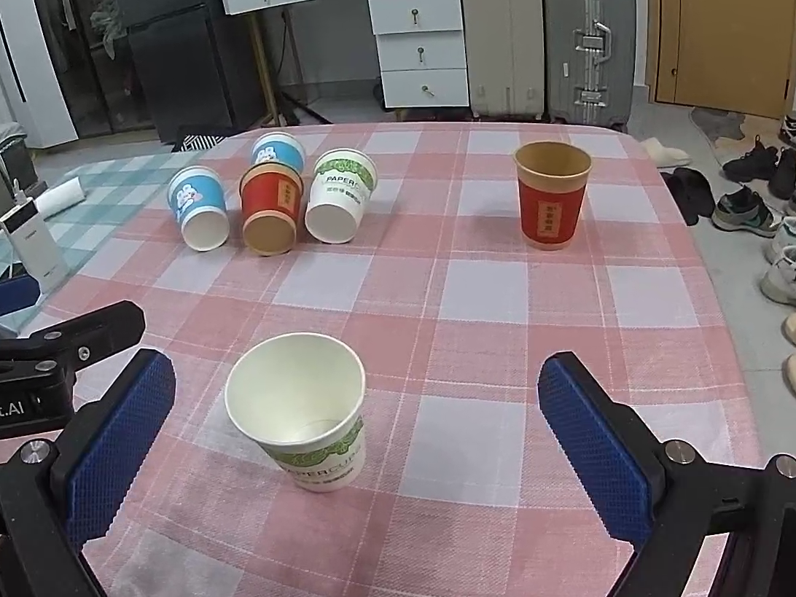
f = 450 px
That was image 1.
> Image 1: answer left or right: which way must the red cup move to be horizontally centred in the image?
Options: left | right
right
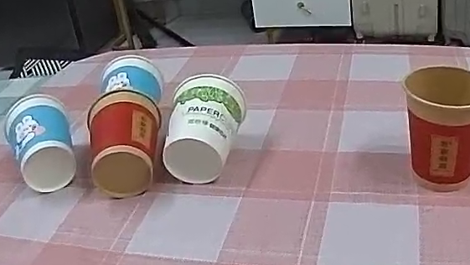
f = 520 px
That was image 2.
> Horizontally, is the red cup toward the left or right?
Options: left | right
left
